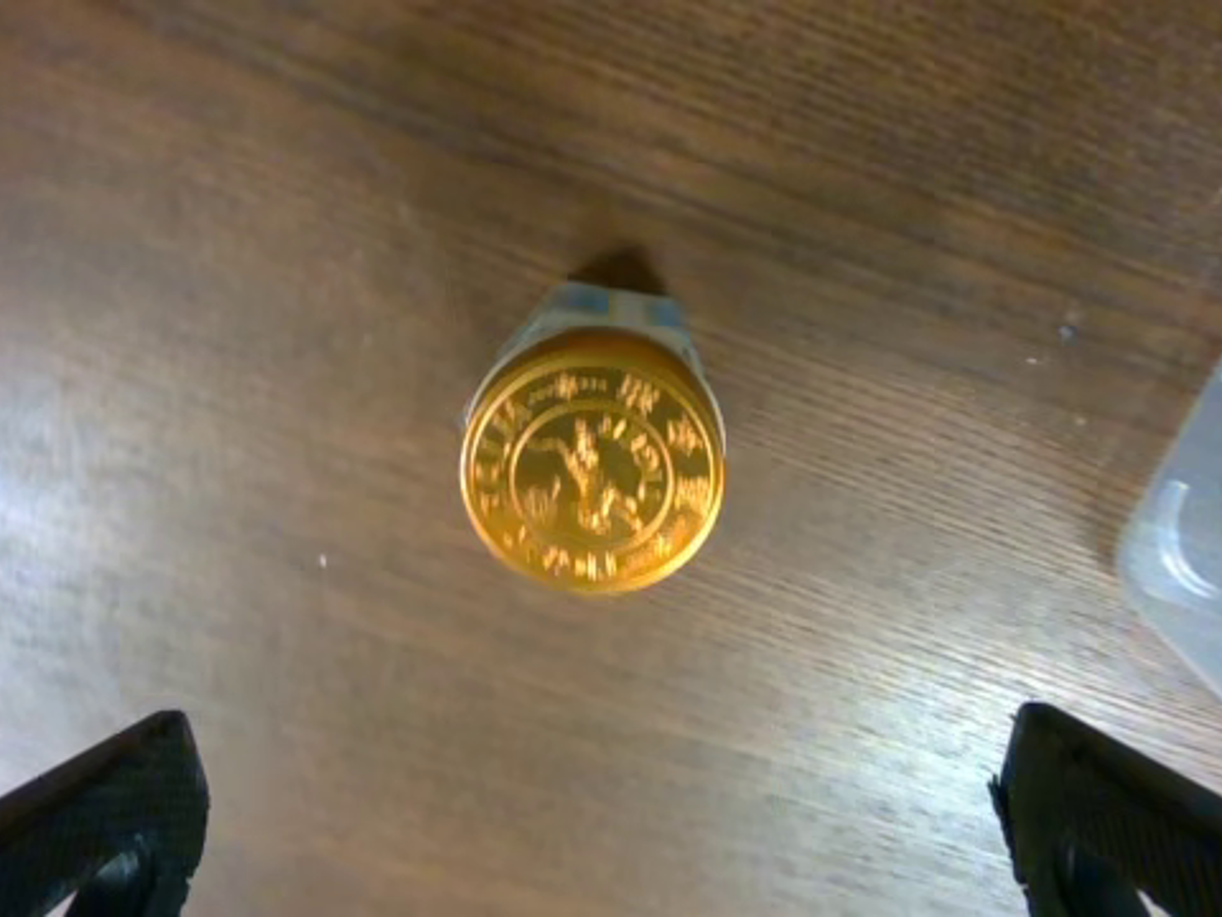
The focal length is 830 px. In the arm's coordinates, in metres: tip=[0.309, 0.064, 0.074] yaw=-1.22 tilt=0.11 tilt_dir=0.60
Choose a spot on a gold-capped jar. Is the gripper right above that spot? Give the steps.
Gold-capped jar: at (594, 469)
Where the gripper would land: (611, 602)
Error right in the picture ≈ -0.003 m
Error up in the picture ≈ 0.022 m
Picture right, in the arm's axes = (cos(yaw), sin(yaw)) = (cos(-1.22), sin(-1.22)) = (0.344, -0.939)
Picture up, in the arm's axes = (-sin(yaw), cos(yaw)) = (0.939, 0.344)
Move = error right × picture right + error up × picture up = -0.003 × (0.344, -0.939) + 0.022 × (0.939, 0.344) = (0.020, 0.010) m
Target = tip + move = (0.309, 0.064) + (0.020, 0.010) = (0.329, 0.074) m
Distance to move = √(0.020² + 0.010²) = 0.022 m
Lined up (within 0.02 m)? 0.022 ≥ 0.02, so no
